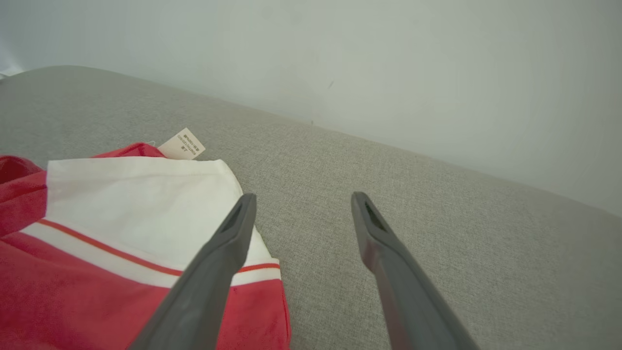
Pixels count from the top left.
Along the camera's viewing axis, the spot at pixel (76, 218) is 15.3 cm out.
The camera is separated from the spot at pixel (388, 275) by 7.5 cm.
Relative to the camera, the spot at pixel (241, 314) sits at a depth of 14.5 cm.
From where the picture was taken, the spot at pixel (533, 158) is about 41.0 cm away.
From the look of it, the spot at pixel (44, 189) is 15.4 cm from the camera.
Between the spot at pixel (439, 270) and the spot at pixel (107, 317), the one more in the foreground is the spot at pixel (107, 317).
Measured in 3D, the distance from the spot at pixel (76, 218) to the spot at pixel (388, 275) is 19.8 cm.
